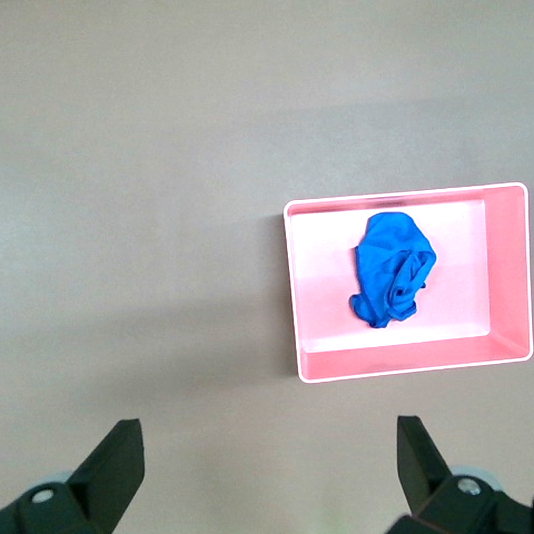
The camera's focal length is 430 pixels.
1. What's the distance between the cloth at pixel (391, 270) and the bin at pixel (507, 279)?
Somewhere around 169 millimetres.
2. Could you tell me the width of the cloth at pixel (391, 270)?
I'd say 108 millimetres.
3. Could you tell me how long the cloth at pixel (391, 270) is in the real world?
168 millimetres or so.
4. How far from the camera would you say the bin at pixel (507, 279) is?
619 millimetres or so.
